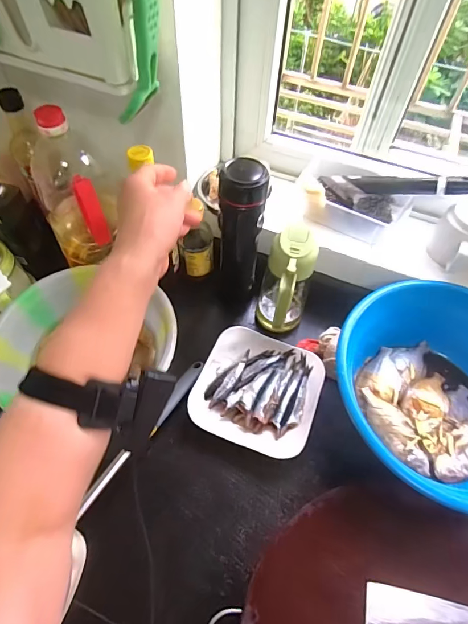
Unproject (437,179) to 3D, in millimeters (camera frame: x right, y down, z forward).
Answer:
(287, -187, 531)

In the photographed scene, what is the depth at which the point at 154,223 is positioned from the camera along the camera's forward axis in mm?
309

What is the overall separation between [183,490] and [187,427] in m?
0.079

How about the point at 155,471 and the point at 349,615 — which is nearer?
the point at 349,615

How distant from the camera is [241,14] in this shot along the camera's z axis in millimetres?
501

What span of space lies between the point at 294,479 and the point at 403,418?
171 millimetres

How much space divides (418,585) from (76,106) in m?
0.773

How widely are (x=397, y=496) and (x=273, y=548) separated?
0.162m

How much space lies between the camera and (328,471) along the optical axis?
493 millimetres

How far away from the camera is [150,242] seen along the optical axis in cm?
30.5

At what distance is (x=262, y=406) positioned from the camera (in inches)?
20.40

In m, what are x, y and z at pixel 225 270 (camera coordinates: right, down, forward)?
(-0.015, -0.074, 0.675)

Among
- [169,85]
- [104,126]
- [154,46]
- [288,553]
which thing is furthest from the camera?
[104,126]

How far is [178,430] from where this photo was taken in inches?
20.58

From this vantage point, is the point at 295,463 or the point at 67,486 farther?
the point at 295,463

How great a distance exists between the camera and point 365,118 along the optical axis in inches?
23.08

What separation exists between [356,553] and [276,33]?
659 mm

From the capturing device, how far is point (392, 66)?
1.704ft

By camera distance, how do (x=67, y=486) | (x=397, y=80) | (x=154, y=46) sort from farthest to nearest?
(x=397, y=80) > (x=154, y=46) > (x=67, y=486)

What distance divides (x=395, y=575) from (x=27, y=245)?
690 millimetres

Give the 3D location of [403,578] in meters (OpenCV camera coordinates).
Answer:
(0.186, 0.293, 0.414)

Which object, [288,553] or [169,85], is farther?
[169,85]

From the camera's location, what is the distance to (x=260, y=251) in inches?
23.31
